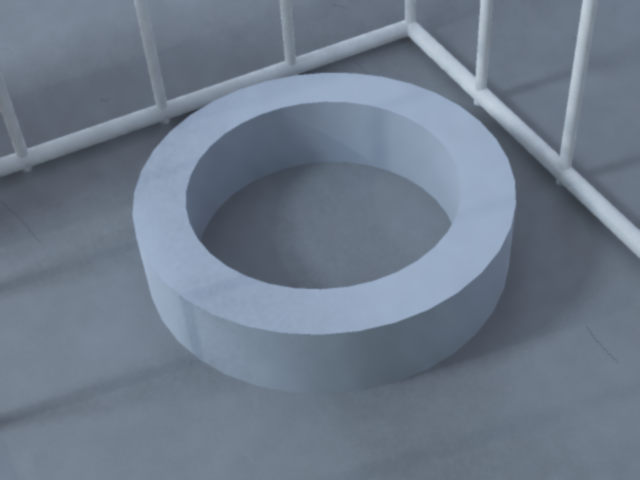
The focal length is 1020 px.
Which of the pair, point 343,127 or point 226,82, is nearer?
point 343,127

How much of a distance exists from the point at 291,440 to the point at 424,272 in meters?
0.053

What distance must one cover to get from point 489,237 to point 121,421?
105 mm

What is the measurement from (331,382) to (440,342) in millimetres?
30

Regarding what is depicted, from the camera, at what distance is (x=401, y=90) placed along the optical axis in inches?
12.20

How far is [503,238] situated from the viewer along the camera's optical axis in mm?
264

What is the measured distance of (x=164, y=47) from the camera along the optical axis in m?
0.375

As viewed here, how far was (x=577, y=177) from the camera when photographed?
304 millimetres

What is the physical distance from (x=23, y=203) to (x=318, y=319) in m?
0.121

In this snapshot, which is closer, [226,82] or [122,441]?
[122,441]

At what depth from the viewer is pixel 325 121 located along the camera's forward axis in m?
0.314

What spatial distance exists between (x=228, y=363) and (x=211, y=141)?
0.230 ft

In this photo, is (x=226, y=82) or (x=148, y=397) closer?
(x=148, y=397)

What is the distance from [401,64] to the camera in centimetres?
36.0

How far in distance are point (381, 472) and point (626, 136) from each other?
146 millimetres

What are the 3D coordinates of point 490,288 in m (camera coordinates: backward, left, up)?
(-0.267, -0.045, -0.013)

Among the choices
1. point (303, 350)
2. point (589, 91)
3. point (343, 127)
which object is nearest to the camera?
point (303, 350)

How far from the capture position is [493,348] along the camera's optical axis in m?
0.269

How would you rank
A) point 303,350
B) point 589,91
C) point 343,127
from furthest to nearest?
1. point 589,91
2. point 343,127
3. point 303,350

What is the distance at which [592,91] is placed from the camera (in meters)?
0.343

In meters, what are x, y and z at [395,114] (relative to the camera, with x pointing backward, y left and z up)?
(-0.303, -0.022, 0.037)

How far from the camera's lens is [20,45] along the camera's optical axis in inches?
15.00

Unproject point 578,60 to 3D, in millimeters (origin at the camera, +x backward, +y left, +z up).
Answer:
(-279, -71, 49)
